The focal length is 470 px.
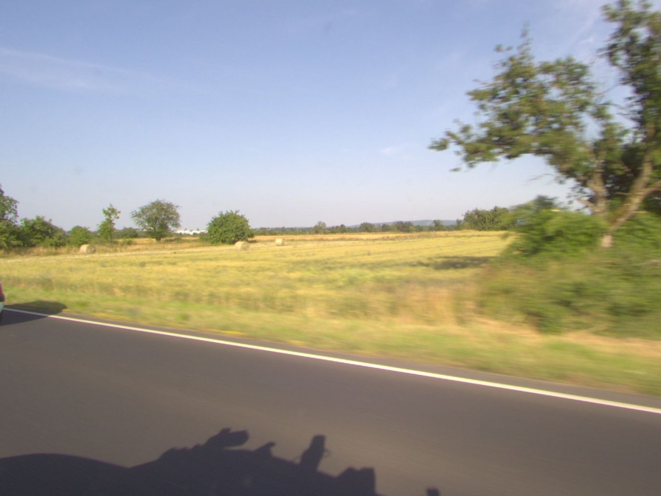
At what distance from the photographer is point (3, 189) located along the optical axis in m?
73.8

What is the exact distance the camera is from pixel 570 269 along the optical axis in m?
10.5

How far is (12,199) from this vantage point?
72.6 meters

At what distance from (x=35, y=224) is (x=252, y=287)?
223ft

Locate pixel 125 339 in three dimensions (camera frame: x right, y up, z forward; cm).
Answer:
(-323, -140, 786)

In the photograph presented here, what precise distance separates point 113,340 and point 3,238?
2538 inches

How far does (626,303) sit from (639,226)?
8865 millimetres

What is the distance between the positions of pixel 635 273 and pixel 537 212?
21.0 ft

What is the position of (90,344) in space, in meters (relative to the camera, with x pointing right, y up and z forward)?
(-3.55, -1.38, 7.42)

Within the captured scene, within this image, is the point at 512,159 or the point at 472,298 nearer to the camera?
the point at 472,298

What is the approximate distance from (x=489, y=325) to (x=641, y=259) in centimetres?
578

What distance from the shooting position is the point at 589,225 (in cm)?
1362

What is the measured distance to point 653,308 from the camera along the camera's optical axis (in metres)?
7.78

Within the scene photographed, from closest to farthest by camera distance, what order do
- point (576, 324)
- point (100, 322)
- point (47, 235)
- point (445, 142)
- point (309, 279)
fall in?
point (576, 324)
point (100, 322)
point (445, 142)
point (309, 279)
point (47, 235)

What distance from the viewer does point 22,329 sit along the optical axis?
8.90m

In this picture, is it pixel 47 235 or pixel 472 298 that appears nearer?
pixel 472 298

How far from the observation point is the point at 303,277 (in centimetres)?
1918

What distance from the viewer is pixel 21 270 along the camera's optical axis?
81.1ft

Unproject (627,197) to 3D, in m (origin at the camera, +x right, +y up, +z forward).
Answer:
(11.14, 1.81, 16.85)

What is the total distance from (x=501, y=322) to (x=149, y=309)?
301 inches

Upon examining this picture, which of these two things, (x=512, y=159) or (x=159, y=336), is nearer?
(x=159, y=336)

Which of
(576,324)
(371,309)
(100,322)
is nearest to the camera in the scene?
(576,324)

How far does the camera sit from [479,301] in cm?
994
